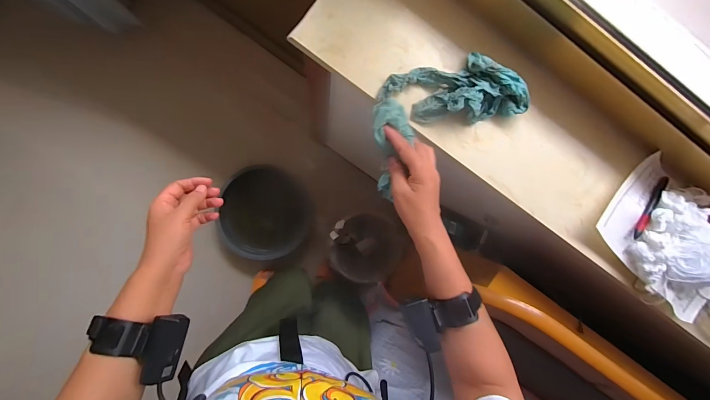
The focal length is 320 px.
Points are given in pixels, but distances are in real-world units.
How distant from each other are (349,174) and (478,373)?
1103 millimetres

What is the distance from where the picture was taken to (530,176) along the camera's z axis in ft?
1.819

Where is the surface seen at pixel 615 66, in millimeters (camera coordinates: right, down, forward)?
(393, -201, 476)

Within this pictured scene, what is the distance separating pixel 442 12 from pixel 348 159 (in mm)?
865

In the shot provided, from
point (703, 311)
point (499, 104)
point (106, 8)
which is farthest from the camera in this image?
point (106, 8)

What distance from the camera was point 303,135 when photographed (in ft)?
4.685

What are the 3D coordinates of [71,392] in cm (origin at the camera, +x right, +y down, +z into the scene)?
(-29.8, 20.2, 33.1)

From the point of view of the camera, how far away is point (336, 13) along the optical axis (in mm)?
514

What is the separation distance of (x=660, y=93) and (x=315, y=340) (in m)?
0.680

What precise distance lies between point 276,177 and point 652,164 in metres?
1.233

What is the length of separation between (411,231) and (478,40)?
0.442m

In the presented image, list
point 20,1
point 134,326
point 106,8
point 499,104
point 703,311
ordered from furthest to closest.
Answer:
1. point 20,1
2. point 106,8
3. point 703,311
4. point 499,104
5. point 134,326

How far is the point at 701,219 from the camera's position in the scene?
0.549 m

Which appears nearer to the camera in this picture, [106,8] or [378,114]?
[378,114]

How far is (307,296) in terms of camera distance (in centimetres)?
92.8

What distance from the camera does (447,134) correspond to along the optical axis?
0.533 metres

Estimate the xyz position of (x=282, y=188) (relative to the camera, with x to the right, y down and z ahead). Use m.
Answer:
(-0.324, -0.049, 1.410)

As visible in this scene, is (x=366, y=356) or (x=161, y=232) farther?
(x=366, y=356)

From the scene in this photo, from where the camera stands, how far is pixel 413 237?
1.368 feet

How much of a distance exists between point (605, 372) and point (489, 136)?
0.514 metres

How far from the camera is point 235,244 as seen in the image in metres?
1.280

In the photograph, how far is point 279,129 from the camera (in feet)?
4.797

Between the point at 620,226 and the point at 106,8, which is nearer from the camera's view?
the point at 620,226
